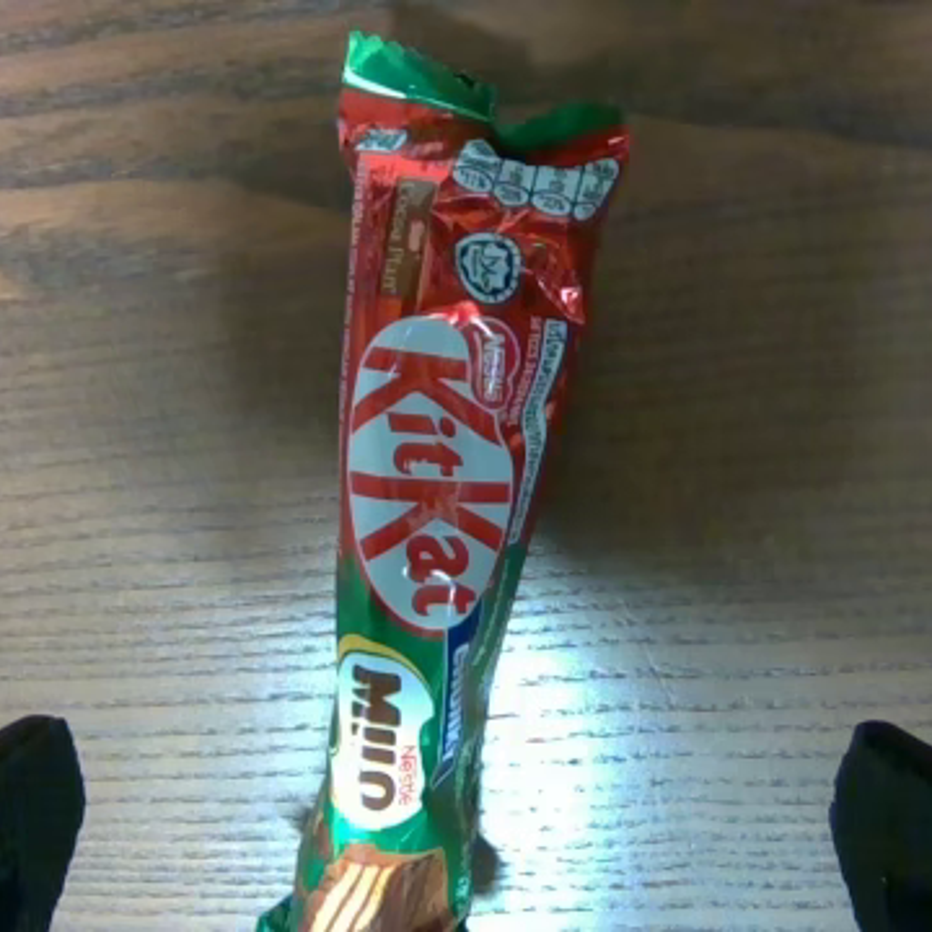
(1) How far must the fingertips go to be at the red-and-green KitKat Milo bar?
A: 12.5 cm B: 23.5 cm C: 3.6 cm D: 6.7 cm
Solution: D
